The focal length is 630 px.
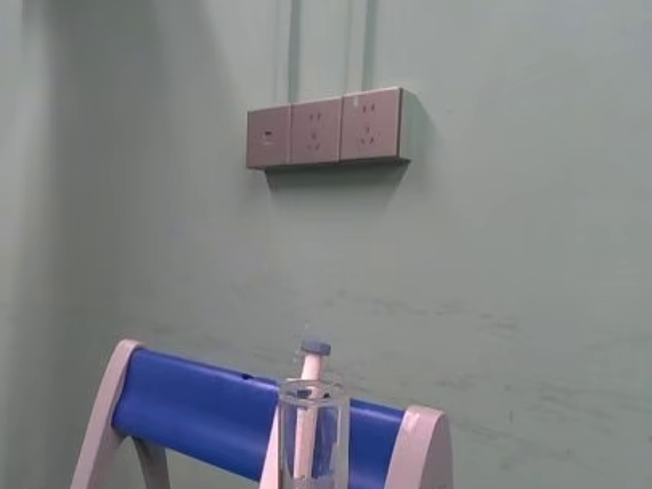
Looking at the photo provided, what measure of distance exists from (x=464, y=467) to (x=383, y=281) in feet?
0.84

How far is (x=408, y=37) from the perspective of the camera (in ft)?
2.78

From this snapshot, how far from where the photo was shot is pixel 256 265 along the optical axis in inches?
39.14

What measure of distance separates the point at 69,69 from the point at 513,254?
1046 millimetres

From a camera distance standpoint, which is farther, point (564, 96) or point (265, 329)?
point (265, 329)

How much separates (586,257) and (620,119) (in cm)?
14.5

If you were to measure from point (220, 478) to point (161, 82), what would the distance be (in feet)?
2.33

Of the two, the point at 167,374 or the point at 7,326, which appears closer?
the point at 167,374

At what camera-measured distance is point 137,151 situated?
119.5 centimetres

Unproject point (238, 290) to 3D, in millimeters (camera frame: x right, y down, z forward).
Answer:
(-142, 76, 1017)

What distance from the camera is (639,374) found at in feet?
2.17

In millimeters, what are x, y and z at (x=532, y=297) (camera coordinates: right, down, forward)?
(232, 61, 731)

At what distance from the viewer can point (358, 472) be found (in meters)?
0.38

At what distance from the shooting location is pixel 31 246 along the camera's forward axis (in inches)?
56.66

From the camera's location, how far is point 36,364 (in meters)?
1.41

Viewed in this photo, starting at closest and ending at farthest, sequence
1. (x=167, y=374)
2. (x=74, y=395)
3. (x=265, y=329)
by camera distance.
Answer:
(x=167, y=374) < (x=265, y=329) < (x=74, y=395)

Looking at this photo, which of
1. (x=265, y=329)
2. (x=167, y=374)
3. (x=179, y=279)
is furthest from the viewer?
(x=179, y=279)

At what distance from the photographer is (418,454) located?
35.2 cm

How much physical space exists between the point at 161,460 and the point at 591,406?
0.46 metres

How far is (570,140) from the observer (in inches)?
28.27

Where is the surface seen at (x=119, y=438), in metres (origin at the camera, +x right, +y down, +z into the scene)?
(-0.175, 0.165, 0.513)

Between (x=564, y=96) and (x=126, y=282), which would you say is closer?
(x=564, y=96)

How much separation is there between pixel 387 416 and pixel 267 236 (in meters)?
0.63
